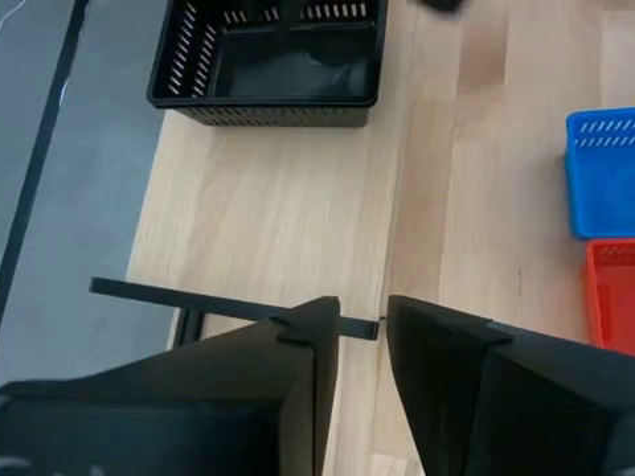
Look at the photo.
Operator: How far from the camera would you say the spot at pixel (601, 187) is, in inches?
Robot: 16.3
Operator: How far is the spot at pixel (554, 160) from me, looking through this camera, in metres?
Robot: 0.432
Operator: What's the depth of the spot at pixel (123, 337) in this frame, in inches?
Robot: 51.0
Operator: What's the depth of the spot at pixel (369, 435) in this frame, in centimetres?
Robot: 40.4
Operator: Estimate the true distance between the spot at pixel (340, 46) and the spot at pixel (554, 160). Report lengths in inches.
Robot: 9.9
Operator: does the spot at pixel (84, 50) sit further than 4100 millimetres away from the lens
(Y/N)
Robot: N
